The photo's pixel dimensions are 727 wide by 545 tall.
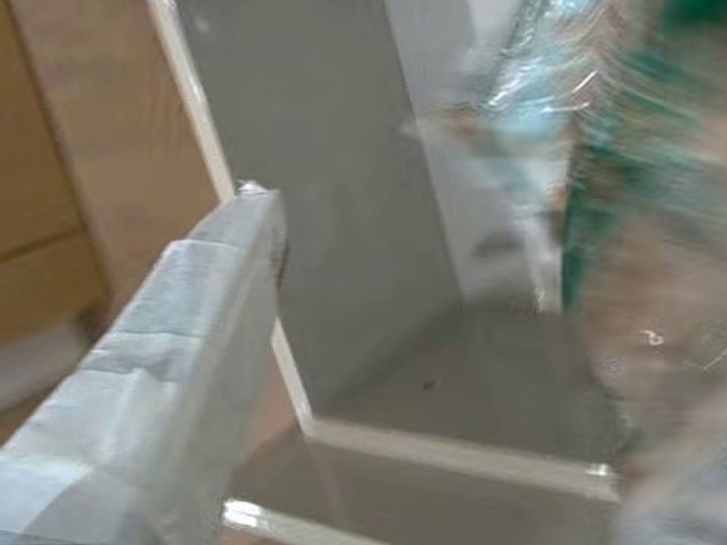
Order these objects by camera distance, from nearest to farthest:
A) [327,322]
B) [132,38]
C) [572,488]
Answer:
[572,488]
[327,322]
[132,38]

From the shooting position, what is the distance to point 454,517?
1.122 feet

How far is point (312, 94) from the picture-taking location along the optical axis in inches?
17.94

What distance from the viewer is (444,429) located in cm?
39.5

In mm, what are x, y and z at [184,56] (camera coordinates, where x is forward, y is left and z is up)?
(399, 85, 105)

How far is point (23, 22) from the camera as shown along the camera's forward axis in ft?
5.38

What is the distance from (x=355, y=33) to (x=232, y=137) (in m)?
0.12

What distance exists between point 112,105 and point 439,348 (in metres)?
1.23

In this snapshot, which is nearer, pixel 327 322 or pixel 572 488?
pixel 572 488

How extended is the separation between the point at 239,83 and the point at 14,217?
137.1cm

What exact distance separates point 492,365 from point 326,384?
0.311 ft

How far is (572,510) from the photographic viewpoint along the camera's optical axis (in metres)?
0.32

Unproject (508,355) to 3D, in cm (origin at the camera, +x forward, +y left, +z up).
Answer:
(45.0, -8.4, -4.7)

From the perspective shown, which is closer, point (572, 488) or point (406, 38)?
point (572, 488)

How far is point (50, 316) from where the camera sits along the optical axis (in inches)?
68.31

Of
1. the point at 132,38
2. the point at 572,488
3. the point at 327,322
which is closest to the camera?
the point at 572,488

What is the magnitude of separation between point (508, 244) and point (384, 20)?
162 millimetres

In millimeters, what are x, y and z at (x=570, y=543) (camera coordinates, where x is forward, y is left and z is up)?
(305, -81, -106)

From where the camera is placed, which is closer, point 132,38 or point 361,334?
point 361,334

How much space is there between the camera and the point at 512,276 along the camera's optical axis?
51.4 cm

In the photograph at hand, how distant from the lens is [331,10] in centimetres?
46.7

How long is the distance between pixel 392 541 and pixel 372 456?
74 mm

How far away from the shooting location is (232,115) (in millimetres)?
417
